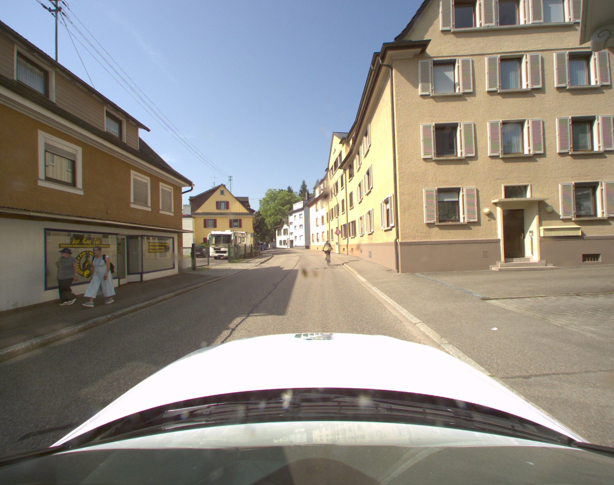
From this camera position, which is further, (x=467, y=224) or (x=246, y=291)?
(x=467, y=224)

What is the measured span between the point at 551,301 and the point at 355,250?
17503 millimetres

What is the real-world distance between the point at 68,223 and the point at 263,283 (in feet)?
21.2

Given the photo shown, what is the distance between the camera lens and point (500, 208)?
33.6 ft

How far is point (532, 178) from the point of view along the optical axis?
33.7 feet

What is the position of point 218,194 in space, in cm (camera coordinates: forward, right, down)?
(3555, -1304, -703)

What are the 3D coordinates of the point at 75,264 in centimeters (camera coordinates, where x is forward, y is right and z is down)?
(690, -658, 63)

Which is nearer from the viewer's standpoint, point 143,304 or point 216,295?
point 143,304

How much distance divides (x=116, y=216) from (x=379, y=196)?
41.0ft

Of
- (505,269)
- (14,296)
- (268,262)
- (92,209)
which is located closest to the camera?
(14,296)

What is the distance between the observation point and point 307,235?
61.6m

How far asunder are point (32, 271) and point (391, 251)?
1258cm

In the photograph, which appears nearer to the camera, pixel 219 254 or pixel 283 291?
pixel 283 291

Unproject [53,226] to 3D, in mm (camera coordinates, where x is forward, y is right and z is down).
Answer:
(7024, -7327, -442)

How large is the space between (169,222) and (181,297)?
611 cm

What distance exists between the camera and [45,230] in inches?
268

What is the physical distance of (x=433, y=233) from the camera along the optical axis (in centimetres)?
1049

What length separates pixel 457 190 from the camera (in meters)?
10.4

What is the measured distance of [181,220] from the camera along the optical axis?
14.0 metres

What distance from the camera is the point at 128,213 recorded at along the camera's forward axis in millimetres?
9961

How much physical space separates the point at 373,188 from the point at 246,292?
437 inches

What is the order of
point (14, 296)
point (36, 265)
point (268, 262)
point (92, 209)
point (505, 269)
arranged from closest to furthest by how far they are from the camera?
point (14, 296)
point (36, 265)
point (92, 209)
point (505, 269)
point (268, 262)

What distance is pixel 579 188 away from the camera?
10271mm
